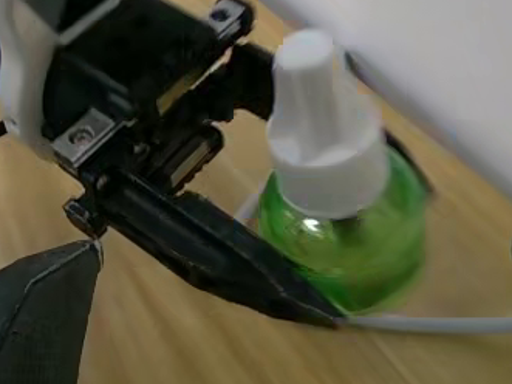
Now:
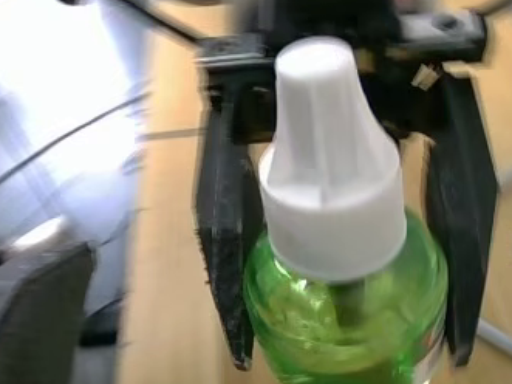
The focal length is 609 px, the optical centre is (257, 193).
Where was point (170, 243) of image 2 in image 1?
out of view
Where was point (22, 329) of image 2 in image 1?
on the gripper
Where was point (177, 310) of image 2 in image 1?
out of view
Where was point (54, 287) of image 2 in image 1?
on the gripper
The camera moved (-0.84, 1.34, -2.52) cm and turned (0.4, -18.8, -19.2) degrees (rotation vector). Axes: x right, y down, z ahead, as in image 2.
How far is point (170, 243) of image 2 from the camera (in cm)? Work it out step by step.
Match in image 1: out of view, so can't triangulate
Depth by eye ≈ 37.3 cm
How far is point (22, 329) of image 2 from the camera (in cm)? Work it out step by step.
Match in image 1: it moves with the camera, so can't triangulate
Depth by eye ≈ 7.4 cm
